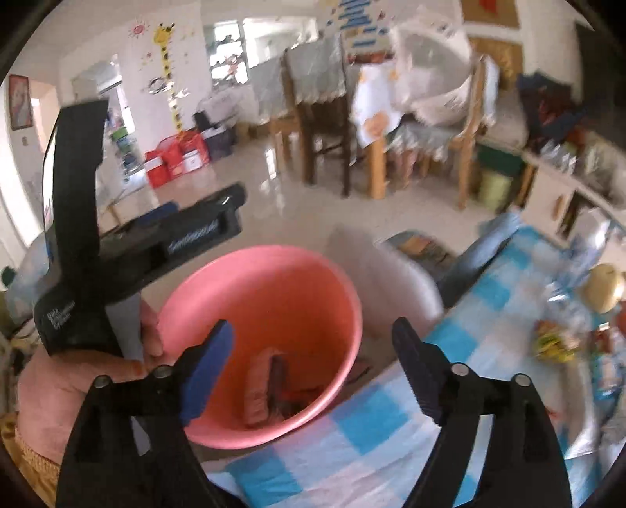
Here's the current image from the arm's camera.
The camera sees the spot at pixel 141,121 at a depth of 197.4 centimeters.
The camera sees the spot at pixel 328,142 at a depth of 142.2 centimeters.
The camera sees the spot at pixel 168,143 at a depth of 217.8 centimeters.
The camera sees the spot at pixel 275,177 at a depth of 182.0 centimeters.
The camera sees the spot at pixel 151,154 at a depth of 206.0 centimeters.
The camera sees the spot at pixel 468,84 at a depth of 73.4 centimeters.
